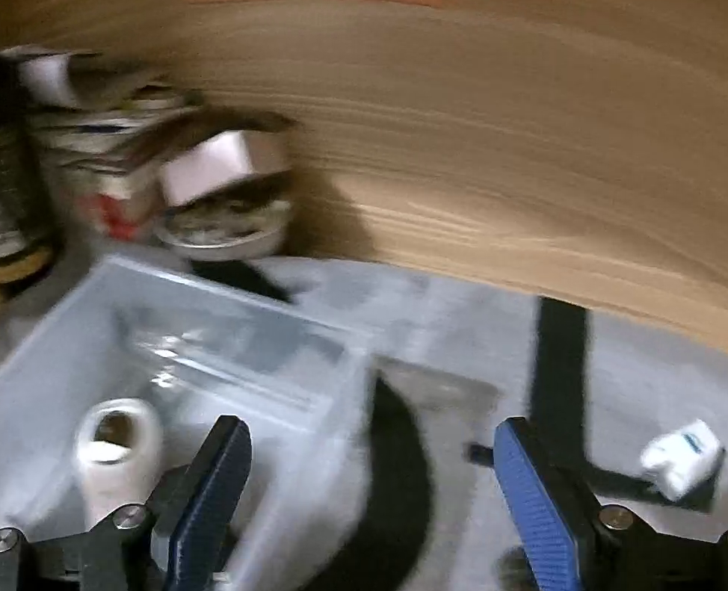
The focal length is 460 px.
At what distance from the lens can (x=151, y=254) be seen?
31.3 centimetres

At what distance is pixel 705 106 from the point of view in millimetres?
231

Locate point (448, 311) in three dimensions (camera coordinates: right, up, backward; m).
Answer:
(0.059, -0.011, -0.315)

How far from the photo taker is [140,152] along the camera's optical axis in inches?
11.55

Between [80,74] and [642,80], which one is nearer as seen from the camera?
[642,80]

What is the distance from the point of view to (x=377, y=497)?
215 millimetres

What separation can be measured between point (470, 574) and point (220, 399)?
168 mm

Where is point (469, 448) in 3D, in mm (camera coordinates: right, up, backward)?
(58, -83, -237)

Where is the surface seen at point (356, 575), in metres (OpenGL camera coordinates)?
(-0.004, -0.128, -0.183)

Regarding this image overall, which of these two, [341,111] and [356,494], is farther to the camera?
[341,111]

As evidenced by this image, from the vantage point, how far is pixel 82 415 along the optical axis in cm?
22.9

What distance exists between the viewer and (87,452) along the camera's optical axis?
0.18 metres

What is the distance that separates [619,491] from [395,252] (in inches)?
10.06

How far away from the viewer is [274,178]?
0.35 meters

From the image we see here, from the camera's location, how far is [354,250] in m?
0.40

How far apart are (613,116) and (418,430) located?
0.24 m

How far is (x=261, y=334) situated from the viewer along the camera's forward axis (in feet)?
0.74

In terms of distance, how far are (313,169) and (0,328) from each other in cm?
28.2

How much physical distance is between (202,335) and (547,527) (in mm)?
212

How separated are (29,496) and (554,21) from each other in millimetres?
426
